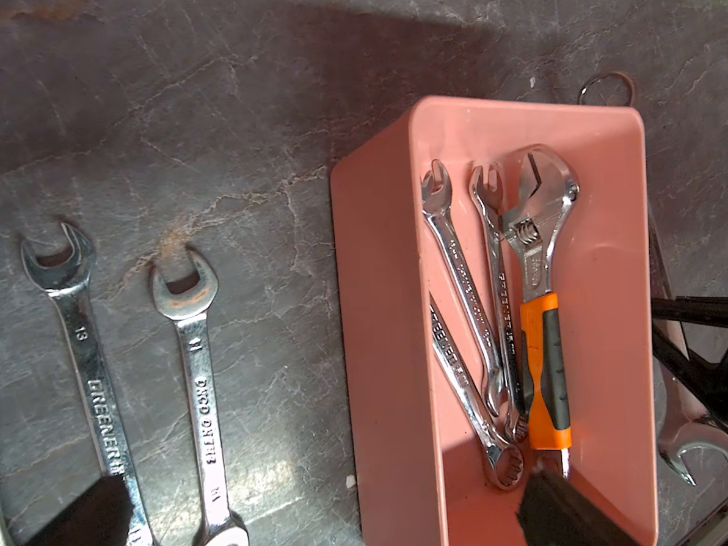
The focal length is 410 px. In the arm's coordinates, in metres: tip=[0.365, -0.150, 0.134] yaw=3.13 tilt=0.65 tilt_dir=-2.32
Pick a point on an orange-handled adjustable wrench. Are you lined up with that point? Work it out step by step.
Orange-handled adjustable wrench: at (545, 366)
Where the gripper would land, going straight down: (217, 370)
Gap right in the picture ~ 0.204 m
Gap up in the picture ~ -0.016 m
Picture right, in the arm's axes = (cos(yaw), sin(yaw)) = (cos(3.13), sin(3.13)) = (-1.000, 0.012)
Picture up, in the arm's axes = (-sin(yaw), cos(yaw)) = (-0.012, -1.000)
Move = gap right * picture right + gap up * picture up = 0.204 * (-1.000, 0.012) + (-0.016) * (-0.012, -1.000) = (-0.204, 0.018) m
Goal = tip + move = (0.365, -0.150) + (-0.204, 0.018) = (0.161, -0.132) m
Length of the move = sqrt((-0.204)**2 + 0.018**2) = 0.205 m
Lined up (within 0.02 m)? 0.205 >= 0.02, so no
